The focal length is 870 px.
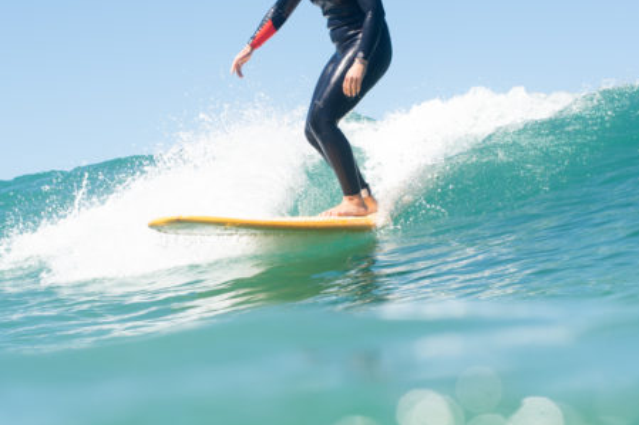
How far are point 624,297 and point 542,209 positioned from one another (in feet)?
10.5

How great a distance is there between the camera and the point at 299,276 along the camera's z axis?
5.24 metres

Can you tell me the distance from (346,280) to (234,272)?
1.03 metres

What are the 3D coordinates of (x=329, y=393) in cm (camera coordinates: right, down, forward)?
(2, 48, 232)

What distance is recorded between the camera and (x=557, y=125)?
932 cm

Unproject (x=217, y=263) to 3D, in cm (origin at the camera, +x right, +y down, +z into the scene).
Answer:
(-72, 36, 611)

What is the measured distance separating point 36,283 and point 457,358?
14.7 feet

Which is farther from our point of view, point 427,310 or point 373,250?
point 373,250

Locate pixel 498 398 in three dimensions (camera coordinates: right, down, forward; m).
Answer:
(0.43, 0.45, 2.15)

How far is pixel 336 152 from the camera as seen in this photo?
21.8 feet

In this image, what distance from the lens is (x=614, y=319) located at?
308 centimetres

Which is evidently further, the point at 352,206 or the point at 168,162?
the point at 168,162

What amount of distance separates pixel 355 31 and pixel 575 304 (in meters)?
3.76

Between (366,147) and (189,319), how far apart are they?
6.12m

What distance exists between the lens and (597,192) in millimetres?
6881

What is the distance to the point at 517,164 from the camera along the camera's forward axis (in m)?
8.14

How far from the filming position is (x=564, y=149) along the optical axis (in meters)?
8.39

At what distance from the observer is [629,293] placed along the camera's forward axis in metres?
3.59

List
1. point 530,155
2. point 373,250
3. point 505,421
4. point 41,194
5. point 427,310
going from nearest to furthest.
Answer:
point 505,421, point 427,310, point 373,250, point 530,155, point 41,194

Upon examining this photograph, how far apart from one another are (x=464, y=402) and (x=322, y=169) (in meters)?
7.29

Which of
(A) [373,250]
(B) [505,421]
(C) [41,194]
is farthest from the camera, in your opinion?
(C) [41,194]

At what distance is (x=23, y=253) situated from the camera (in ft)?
25.7

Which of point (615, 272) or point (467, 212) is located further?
point (467, 212)
